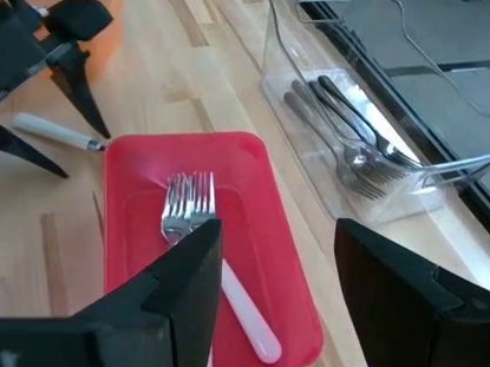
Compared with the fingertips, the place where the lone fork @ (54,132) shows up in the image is higher.
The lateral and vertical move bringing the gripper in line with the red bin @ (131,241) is 11cm left and 11cm down.
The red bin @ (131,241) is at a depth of 31cm.
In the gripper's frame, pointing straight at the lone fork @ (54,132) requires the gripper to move down.
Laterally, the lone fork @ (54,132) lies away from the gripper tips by 20cm left.
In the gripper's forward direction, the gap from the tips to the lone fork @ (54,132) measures 25cm.
